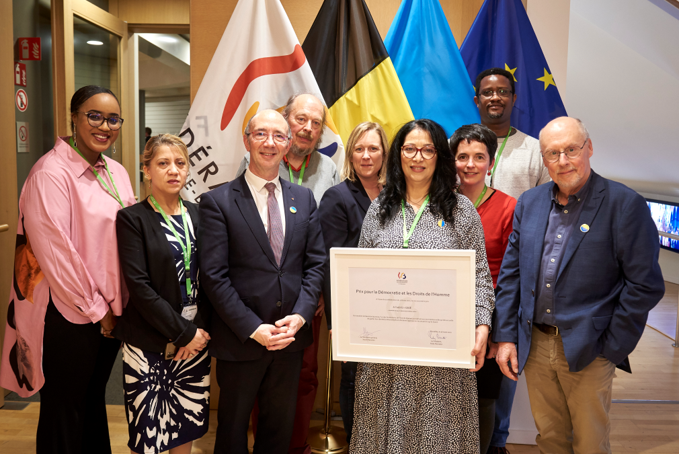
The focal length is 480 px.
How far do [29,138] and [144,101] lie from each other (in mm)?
8578

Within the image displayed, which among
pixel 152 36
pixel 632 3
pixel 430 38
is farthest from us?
pixel 152 36

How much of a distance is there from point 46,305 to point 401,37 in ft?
7.73

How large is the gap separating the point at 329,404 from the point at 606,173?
206 inches

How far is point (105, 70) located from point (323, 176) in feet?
10.9

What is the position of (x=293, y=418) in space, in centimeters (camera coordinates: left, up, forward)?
(19, -80, 200)

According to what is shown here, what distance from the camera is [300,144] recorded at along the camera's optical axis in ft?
7.87

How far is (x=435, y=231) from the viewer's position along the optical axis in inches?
69.4

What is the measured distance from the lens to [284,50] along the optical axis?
272cm

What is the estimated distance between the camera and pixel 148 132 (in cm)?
804

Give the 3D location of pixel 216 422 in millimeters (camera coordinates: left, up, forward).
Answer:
(740, -1174, 2870)

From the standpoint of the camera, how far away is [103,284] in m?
1.93

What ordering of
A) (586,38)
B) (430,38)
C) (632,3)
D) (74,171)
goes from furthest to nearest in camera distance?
(586,38) > (632,3) > (430,38) > (74,171)

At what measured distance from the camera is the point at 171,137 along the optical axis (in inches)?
76.8

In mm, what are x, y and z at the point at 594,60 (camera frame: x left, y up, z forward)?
(-2404, 1571, 4498)

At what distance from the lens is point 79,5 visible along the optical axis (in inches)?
147

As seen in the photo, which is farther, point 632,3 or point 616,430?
point 632,3

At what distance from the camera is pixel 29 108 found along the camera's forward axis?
12.1 feet

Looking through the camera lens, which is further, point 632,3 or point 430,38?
point 632,3

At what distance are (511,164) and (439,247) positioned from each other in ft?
3.28

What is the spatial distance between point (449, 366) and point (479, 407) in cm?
66

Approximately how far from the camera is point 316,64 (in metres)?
2.83

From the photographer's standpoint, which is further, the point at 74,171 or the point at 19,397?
the point at 19,397
